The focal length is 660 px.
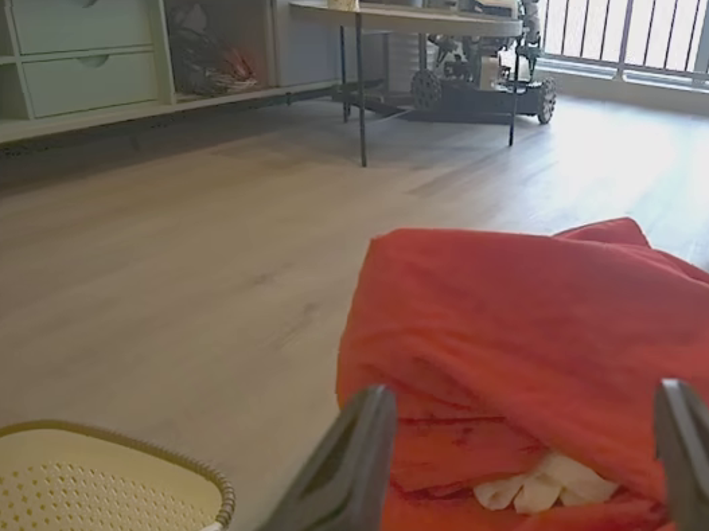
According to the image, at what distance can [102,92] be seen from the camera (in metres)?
1.978

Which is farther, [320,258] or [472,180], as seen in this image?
[472,180]

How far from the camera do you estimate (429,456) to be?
0.906ft

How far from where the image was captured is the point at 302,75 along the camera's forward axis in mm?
2494

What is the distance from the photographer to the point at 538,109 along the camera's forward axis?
2731mm

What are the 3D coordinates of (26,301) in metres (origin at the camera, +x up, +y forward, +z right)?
(-0.068, 1.333, -0.574)

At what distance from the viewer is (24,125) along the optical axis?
1815mm

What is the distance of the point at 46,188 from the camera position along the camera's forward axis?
195.7 cm

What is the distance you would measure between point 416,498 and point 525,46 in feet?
8.820

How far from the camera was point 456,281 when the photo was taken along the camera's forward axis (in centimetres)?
27.2

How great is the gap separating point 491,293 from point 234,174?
6.115ft

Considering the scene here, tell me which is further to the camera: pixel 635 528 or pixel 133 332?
pixel 133 332

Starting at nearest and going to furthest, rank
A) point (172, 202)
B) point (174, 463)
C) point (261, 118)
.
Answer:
point (174, 463), point (172, 202), point (261, 118)

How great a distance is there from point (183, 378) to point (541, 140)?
183.0cm

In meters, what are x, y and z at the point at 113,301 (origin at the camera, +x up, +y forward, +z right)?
(-0.068, 1.322, -0.426)

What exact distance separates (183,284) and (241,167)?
0.818 metres

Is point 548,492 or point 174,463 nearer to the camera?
point 548,492

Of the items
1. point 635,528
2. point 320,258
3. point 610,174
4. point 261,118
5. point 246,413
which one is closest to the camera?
point 635,528

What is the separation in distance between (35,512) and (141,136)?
6.198 ft

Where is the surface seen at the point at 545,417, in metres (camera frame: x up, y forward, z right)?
(-0.060, 0.250, 0.074)

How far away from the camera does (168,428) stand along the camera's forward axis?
0.973m

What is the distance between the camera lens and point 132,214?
1.769m

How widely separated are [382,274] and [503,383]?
69 mm
